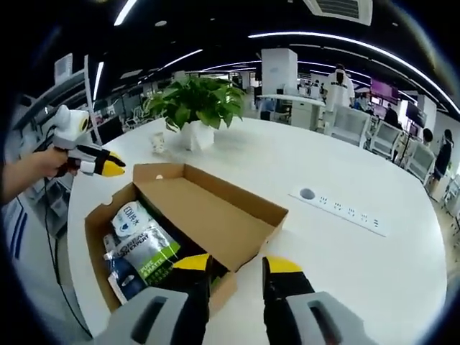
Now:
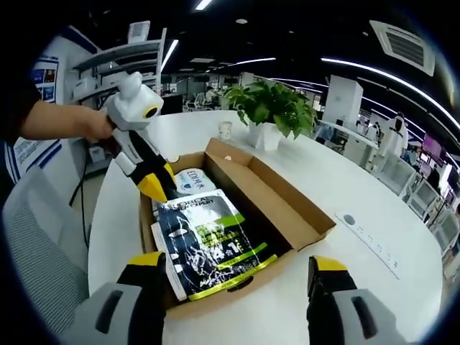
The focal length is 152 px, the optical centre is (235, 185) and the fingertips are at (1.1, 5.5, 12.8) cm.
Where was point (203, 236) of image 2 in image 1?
[148, 277]
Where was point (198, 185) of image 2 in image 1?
[133, 222]
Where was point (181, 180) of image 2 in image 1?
[119, 222]
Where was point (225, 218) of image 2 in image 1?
[162, 250]
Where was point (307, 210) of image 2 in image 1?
[254, 206]
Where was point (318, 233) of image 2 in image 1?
[272, 225]
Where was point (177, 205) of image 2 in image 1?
[120, 251]
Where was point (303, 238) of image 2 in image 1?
[249, 244]
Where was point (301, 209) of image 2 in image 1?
[248, 206]
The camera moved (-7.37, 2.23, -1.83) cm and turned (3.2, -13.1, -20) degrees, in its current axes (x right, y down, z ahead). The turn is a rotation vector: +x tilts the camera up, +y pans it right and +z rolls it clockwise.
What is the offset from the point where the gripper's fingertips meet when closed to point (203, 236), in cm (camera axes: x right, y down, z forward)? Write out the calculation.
Match in image 1: (148, 277)
Lens distortion: too large to triangulate
Estimated depth: about 18.6 cm
Right of the camera: about -4.2 cm
Down from the camera: about 6.7 cm
From the fingertips = (right, down, depth) - fingertips = (-4.2, 6.7, 18.6) - (1.1, 5.5, 12.8) = (-5.3, 1.2, 5.8) cm
Between the fingers? no
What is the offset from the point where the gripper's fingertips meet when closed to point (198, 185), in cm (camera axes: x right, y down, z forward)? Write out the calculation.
Match in image 1: (133, 222)
Lens distortion: too large to triangulate
Estimated depth: about 27.8 cm
Right of the camera: about -7.1 cm
Down from the camera: about 0.1 cm
From the fingertips = (right, down, depth) - fingertips = (-7.1, 0.1, 27.8) - (1.1, 5.5, 12.8) = (-8.2, -5.4, 15.0) cm
Between the fingers? no
